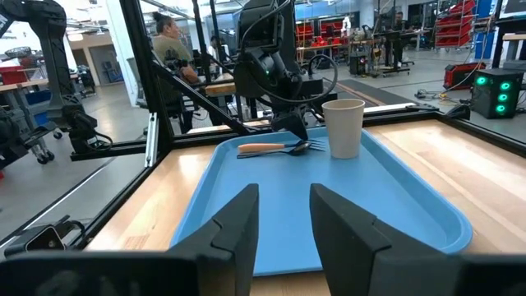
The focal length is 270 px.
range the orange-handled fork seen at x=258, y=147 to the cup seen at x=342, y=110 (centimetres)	20.9
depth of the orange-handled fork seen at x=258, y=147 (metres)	0.607
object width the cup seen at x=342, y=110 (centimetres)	6.2
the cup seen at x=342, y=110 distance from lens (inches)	19.1
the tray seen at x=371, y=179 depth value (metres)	0.438
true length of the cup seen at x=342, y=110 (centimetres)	11.6
